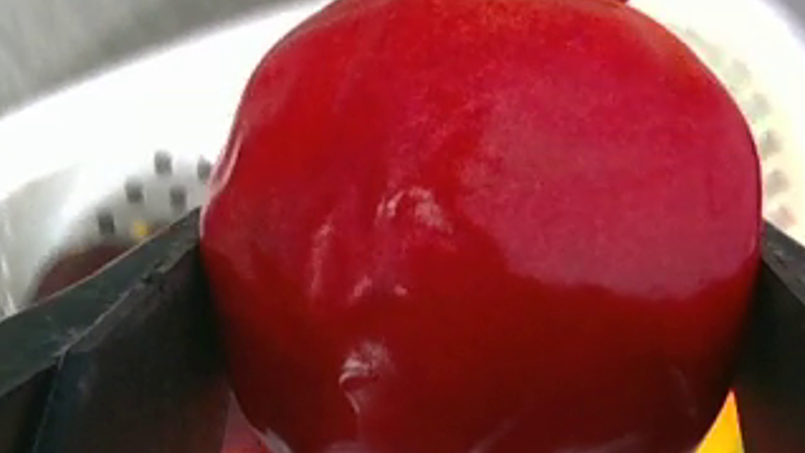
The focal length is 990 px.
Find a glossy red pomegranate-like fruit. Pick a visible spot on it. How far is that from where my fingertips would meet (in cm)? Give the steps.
Where the fingertips would meet: at (489, 232), depth ≈ 14.9 cm
Glossy red pomegranate-like fruit: at (484, 241), depth ≈ 10.2 cm
Forward = object depth − fingertip depth = 10.2 − 14.9 = -4.7 cm
Right of the fingertips ≈ 0.0 cm
Down from the fingertips ≈ -0.5 cm
Distance = √(forward² + right² + down²) = √((-4.7)² + 0.0² + (-0.5)²) = 4.7 cm
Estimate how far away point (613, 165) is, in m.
0.108
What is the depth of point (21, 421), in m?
0.075
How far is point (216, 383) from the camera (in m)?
0.123
